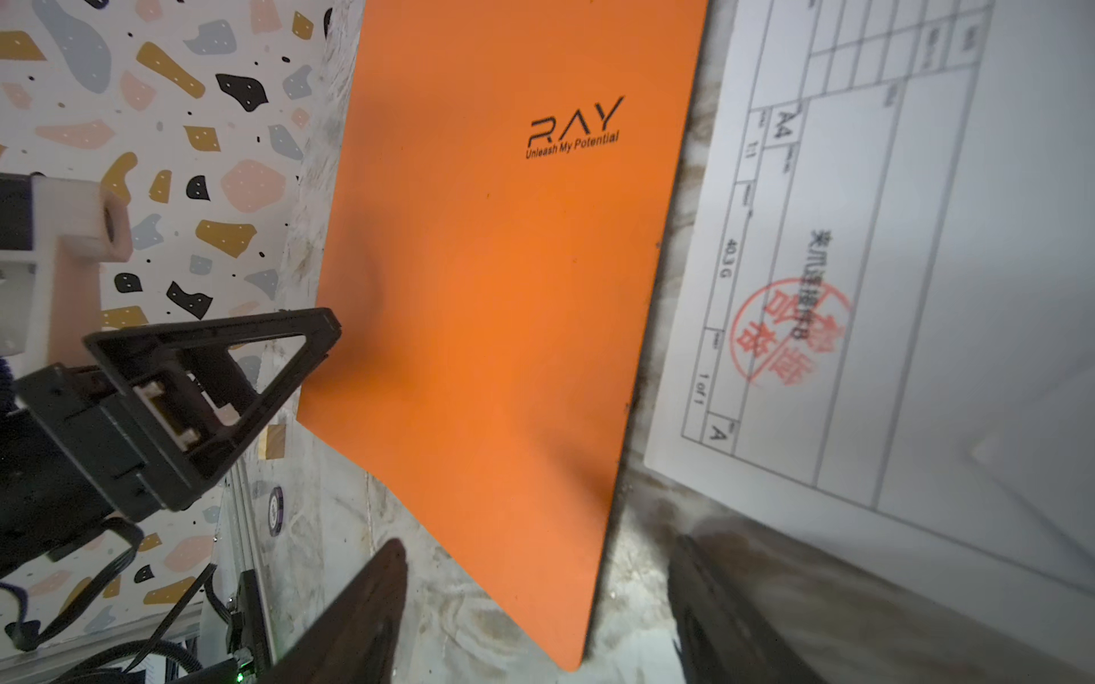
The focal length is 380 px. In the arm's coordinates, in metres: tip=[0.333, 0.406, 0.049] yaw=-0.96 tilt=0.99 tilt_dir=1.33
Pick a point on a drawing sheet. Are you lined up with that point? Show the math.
Drawing sheet: pixel (887, 305)
Going straight down, the gripper lands at: (594, 536)
Gap right in the picture ~ 0.072 m
Gap up in the picture ~ 0.050 m
Picture right, in the arm's axes = (cos(yaw), sin(yaw)) = (cos(-0.96), sin(-0.96)) = (0.574, -0.819)
Picture up, in the arm's axes = (-sin(yaw), cos(yaw)) = (0.819, 0.574)
Move = gap right * picture right + gap up * picture up = 0.072 * (0.574, -0.819) + 0.050 * (0.819, 0.574) = (0.082, -0.030) m
Target = tip + move = (0.333, 0.406) + (0.082, -0.030) = (0.415, 0.376) m
Length of the move = sqrt(0.082**2 + (-0.030)**2) = 0.087 m
Lined up (within 0.02 m)? 0.087 >= 0.02, so no
